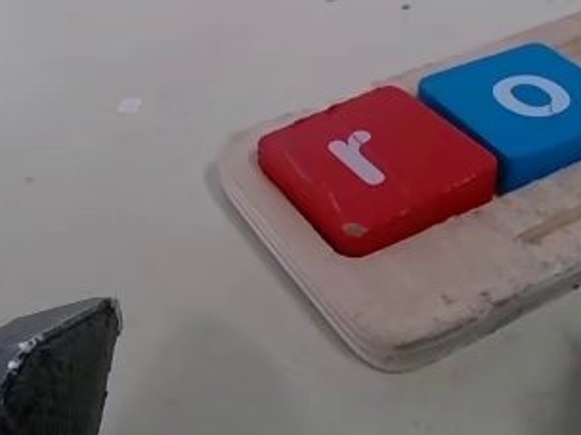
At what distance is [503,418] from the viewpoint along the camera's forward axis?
100mm

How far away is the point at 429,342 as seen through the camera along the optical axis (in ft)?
0.357

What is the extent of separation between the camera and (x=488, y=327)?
0.111 meters

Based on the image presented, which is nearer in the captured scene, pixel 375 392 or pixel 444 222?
pixel 375 392

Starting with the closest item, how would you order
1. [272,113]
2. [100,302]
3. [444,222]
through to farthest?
[100,302] < [444,222] < [272,113]

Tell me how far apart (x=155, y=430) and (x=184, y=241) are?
0.121 ft

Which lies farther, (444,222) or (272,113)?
(272,113)

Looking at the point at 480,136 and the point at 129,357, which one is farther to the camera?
the point at 480,136

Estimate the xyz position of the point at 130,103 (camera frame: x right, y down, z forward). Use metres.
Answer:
(-0.034, -0.024, 0.162)

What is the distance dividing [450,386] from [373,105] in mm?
61

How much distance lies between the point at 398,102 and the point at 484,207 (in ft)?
0.093

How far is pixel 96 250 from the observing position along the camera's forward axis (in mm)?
128

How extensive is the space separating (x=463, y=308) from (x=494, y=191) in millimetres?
29

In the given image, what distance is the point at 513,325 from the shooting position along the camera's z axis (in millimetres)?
112

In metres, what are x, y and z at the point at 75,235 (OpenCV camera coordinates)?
(-0.037, 0.003, 0.132)

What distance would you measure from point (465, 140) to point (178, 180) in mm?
53

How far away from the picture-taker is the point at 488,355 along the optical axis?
108mm

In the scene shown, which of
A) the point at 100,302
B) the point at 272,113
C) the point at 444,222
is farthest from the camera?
the point at 272,113

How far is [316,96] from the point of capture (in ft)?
0.523

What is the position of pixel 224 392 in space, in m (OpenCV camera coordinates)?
(-0.009, 0.025, 0.106)

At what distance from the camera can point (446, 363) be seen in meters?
0.107

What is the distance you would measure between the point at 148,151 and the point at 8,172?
0.088ft

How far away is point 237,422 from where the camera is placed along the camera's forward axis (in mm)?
102
